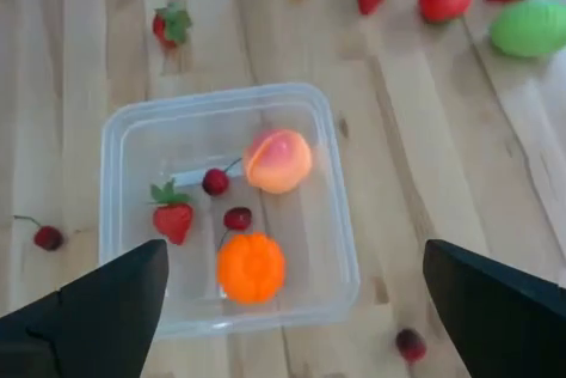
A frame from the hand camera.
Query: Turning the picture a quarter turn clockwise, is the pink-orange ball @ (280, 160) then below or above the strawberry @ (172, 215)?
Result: below
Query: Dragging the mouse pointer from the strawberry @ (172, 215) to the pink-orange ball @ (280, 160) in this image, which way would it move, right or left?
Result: right
